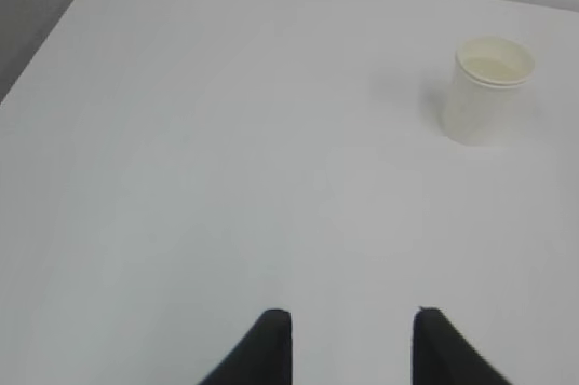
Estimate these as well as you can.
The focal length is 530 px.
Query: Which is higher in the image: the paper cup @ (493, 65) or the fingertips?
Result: the paper cup @ (493, 65)
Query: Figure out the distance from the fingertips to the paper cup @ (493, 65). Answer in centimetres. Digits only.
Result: 43.8
